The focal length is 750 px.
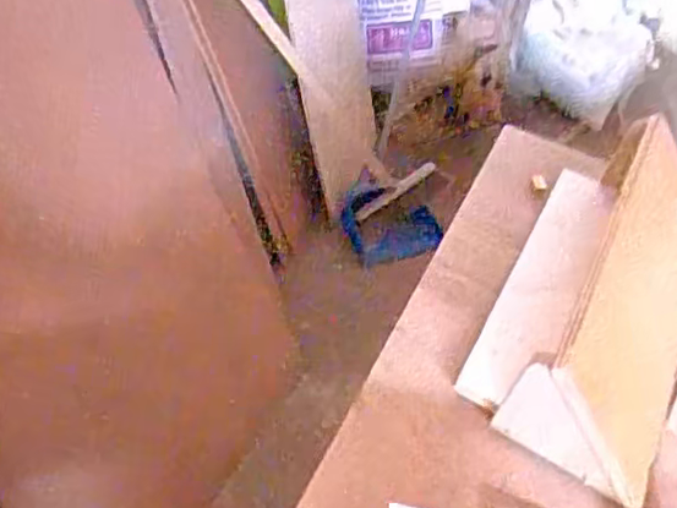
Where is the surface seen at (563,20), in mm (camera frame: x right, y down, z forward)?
(639, -669, 2203)

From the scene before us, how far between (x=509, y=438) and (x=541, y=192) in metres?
0.395

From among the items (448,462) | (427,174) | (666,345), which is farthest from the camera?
(427,174)

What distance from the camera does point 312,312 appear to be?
1.897 m

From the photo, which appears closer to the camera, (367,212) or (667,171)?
(667,171)

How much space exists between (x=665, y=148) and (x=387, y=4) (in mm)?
1156

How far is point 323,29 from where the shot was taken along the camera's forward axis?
2141mm

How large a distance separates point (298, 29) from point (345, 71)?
196 millimetres

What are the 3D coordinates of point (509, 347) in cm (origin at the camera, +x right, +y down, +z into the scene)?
(18.4, 10.0, 84.8)

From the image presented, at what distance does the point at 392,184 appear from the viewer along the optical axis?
1866mm

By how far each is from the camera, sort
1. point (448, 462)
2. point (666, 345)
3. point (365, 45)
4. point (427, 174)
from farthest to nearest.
point (365, 45), point (427, 174), point (666, 345), point (448, 462)

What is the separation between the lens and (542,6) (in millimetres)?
2180

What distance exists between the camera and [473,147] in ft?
6.661

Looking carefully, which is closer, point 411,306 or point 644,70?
point 411,306

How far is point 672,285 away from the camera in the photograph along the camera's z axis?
36.41 inches

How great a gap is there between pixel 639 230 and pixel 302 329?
1098mm

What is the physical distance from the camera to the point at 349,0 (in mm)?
2122

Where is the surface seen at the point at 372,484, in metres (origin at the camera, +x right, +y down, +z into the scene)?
(0.032, 0.222, 0.744)

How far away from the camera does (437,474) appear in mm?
749

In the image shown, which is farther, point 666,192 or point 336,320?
point 336,320

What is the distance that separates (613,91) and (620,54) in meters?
0.106

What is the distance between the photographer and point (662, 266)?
0.916 metres

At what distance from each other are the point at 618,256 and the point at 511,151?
0.293m
